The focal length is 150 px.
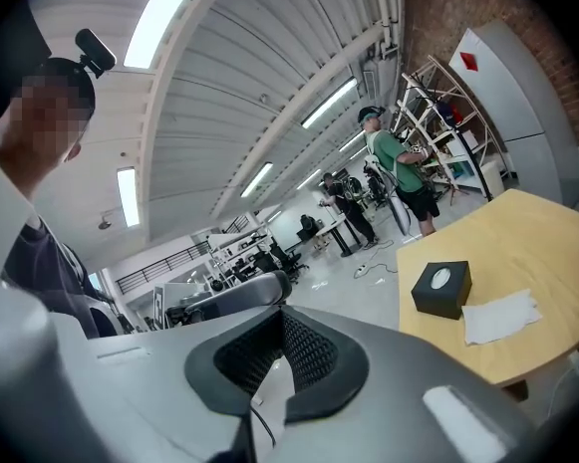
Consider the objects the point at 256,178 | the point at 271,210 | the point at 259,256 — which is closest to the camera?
the point at 256,178

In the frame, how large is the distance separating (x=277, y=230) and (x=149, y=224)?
3422 mm

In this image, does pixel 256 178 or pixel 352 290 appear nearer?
pixel 352 290

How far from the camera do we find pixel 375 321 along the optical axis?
3.900ft

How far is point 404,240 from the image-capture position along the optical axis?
209.7 cm

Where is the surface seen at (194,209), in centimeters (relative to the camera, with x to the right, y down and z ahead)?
(-222.3, -51.4, 314.2)

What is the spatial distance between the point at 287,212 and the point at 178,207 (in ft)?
10.184

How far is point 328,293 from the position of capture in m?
2.224

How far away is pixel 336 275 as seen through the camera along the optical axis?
263.5cm

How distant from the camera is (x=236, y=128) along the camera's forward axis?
1.933m

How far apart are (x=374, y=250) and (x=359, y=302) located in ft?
4.157

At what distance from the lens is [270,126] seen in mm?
2327

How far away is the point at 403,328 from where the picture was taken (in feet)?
0.939

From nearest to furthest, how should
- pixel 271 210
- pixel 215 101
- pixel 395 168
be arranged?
pixel 395 168 → pixel 215 101 → pixel 271 210

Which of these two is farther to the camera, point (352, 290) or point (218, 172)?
point (218, 172)

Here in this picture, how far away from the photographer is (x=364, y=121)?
1.148 meters

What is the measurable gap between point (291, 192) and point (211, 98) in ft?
12.253

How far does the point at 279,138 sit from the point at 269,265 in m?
2.945

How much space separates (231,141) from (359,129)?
4676 millimetres

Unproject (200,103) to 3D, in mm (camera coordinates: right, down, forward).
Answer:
(-981, -1452, 1212)

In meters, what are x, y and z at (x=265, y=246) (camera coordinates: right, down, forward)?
(-0.707, 0.447, 4.402)

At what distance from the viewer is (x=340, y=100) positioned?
2548 mm

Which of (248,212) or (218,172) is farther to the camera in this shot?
(248,212)
